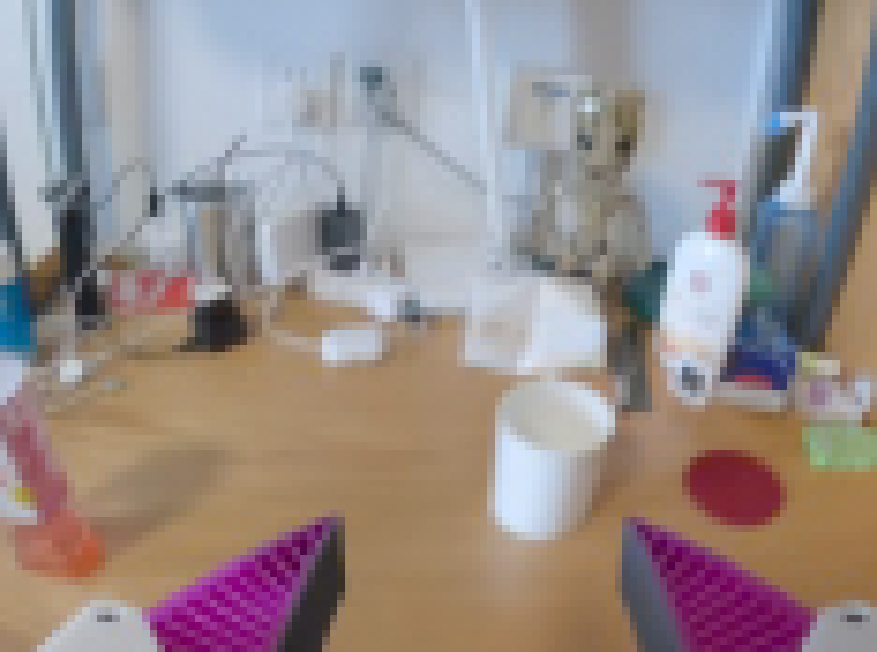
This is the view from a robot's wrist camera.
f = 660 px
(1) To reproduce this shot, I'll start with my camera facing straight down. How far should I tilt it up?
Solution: 57 deg
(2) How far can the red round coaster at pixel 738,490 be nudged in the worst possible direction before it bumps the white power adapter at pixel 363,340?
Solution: 11.3 inches
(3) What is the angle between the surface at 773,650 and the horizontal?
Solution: 31 deg
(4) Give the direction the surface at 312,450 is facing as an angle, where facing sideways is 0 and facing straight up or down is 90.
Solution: 90 deg
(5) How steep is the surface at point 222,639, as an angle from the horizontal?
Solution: 25 deg
